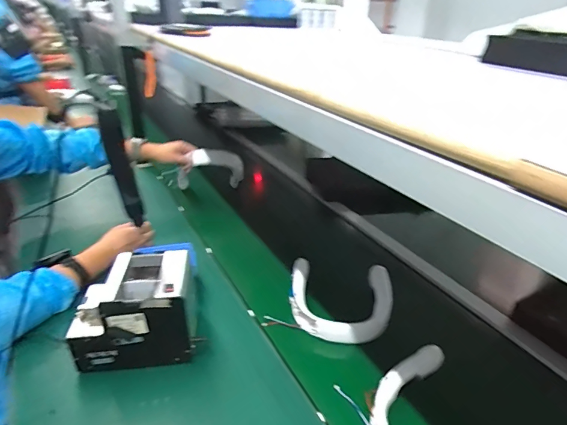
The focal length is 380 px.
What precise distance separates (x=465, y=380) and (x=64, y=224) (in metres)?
1.04

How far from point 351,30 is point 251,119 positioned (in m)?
0.59

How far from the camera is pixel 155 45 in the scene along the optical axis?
40.63 inches

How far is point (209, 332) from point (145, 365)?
11.9 centimetres

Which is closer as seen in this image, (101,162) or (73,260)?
(73,260)

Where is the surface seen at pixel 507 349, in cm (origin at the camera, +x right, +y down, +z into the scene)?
(45.6, 27.8, 76.9)

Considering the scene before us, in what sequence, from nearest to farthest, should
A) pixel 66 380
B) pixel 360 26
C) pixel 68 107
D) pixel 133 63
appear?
1. pixel 66 380
2. pixel 133 63
3. pixel 360 26
4. pixel 68 107

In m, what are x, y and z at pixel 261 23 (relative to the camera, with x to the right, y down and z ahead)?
(-0.089, -0.771, 1.565)

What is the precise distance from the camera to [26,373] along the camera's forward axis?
65.4 centimetres

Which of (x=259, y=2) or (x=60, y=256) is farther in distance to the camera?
(x=259, y=2)

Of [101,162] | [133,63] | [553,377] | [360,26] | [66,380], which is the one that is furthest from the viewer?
[360,26]

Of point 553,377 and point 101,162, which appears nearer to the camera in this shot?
point 553,377

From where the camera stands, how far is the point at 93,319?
2.052 ft

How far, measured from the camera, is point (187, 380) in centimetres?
61.8

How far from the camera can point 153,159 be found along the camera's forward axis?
109.4cm

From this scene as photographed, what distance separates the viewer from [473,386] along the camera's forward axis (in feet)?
2.52

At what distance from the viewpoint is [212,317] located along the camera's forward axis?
74.3cm

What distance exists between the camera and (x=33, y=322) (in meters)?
0.71

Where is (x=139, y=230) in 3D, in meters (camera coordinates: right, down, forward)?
(-0.328, 0.042, 0.885)

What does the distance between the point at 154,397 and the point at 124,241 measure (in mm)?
388

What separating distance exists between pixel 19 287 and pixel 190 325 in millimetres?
314

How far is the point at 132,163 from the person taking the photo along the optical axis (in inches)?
42.84

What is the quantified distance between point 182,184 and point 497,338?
95.0 cm
